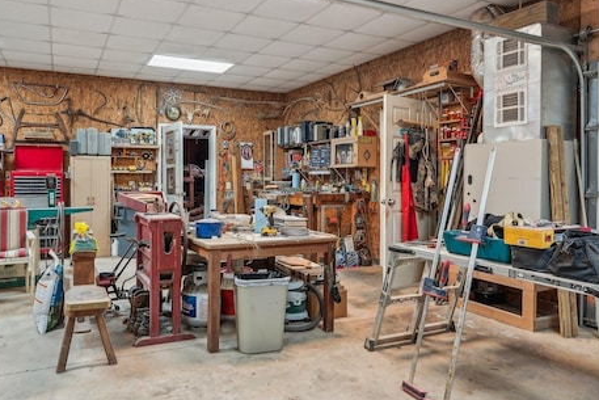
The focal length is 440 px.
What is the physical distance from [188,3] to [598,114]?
388cm

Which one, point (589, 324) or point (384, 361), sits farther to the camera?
point (589, 324)

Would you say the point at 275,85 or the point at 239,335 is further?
the point at 275,85

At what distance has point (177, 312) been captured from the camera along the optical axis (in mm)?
3320

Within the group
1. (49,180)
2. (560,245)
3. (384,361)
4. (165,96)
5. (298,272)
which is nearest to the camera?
(560,245)

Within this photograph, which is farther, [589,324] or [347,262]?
[347,262]

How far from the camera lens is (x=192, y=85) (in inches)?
310

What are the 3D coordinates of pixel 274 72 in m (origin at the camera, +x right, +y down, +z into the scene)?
(-0.43, -2.11, 7.15)

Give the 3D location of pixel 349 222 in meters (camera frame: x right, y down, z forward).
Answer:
(0.75, 0.33, 6.87)

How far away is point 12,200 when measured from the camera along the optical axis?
5277 millimetres

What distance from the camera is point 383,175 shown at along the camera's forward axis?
543 centimetres

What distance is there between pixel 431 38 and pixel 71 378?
530cm

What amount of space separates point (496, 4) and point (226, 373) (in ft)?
14.1

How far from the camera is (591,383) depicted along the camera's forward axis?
2.94m

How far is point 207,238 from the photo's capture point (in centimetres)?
340

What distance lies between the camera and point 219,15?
15.2 feet

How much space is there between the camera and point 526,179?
13.0 ft

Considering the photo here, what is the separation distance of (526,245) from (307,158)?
5.31 metres

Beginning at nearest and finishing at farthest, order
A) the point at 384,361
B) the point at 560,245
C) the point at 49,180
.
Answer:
the point at 560,245 < the point at 384,361 < the point at 49,180

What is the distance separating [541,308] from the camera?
4.22m

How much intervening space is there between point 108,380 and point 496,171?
3621 mm

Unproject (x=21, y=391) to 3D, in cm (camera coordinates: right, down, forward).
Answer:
(-163, 112, 247)

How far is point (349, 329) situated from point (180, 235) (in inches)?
63.2
